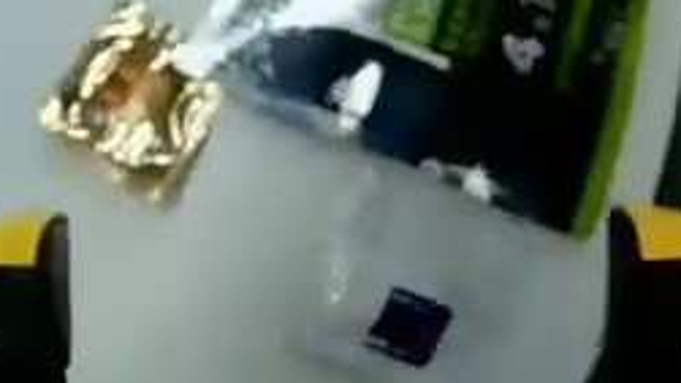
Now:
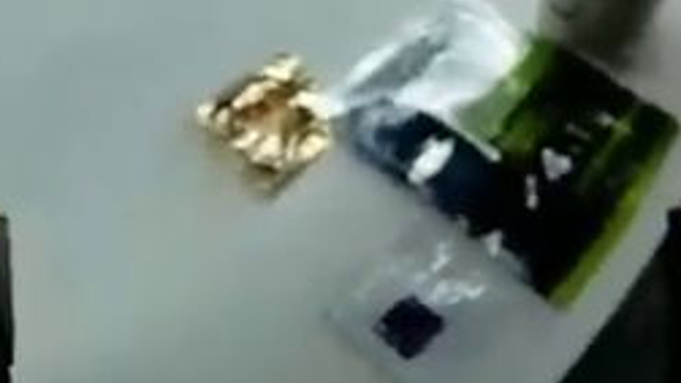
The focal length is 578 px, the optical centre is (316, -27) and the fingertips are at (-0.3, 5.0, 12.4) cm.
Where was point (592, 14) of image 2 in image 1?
out of view
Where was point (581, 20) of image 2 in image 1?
out of view
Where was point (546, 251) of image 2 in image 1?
[546, 172]
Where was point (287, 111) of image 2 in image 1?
[151, 80]
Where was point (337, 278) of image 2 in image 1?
[292, 289]
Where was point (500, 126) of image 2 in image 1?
[436, 19]
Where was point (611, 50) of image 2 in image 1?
out of view
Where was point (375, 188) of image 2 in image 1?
[301, 153]
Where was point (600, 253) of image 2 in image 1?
[611, 152]
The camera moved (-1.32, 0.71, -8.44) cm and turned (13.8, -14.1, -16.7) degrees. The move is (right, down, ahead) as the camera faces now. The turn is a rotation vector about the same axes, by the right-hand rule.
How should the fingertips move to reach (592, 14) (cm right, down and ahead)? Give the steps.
Same point in image 1: out of view, so can't triangulate
Depth by eye ~ 26.4 cm
Right of the camera ~ 13.8 cm
Down from the camera ~ 2.0 cm
From the fingertips = (right, down, depth) - fingertips = (13.8, 2.0, 26.4) - (-0.3, 5.0, 12.4) = (14.1, -3.0, 14.0) cm
Between the fingers? no
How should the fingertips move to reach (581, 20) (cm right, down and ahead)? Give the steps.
Same point in image 1: out of view, so can't triangulate
Depth by eye ~ 26.9 cm
Right of the camera ~ 13.4 cm
Down from the camera ~ 2.3 cm
From the fingertips = (right, down, depth) - fingertips = (13.4, 2.3, 26.9) - (-0.3, 5.0, 12.4) = (13.7, -2.7, 14.5) cm
Between the fingers? no
